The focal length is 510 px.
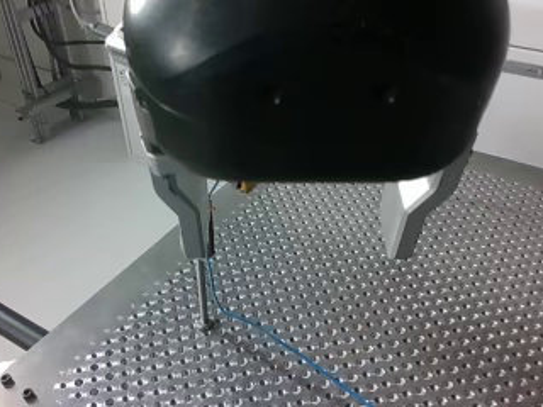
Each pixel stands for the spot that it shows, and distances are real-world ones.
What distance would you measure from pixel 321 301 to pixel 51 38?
1898 mm

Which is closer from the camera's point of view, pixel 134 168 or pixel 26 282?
pixel 26 282

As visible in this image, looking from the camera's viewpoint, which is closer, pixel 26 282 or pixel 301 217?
pixel 301 217

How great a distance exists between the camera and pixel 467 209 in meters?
0.716

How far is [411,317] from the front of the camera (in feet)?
1.832

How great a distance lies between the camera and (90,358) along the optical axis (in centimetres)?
50.5

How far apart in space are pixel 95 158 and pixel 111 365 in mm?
1697

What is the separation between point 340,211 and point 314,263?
114 mm

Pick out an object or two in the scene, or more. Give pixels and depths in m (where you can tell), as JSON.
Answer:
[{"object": "blue cable", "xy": [275, 338]}, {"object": "thin post", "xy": [204, 294], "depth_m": 0.513}]

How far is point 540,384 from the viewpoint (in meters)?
0.495

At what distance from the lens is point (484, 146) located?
51.17 inches

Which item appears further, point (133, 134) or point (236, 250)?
point (133, 134)

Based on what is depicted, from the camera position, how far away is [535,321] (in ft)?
1.830

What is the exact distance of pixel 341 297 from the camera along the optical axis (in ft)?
1.902

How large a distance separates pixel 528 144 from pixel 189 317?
1011 millimetres

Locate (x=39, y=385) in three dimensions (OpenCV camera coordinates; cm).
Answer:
(-21.8, 17.2, 47.8)

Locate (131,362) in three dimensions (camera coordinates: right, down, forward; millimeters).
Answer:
(-138, 157, 503)

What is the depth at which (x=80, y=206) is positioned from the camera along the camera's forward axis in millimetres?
1825
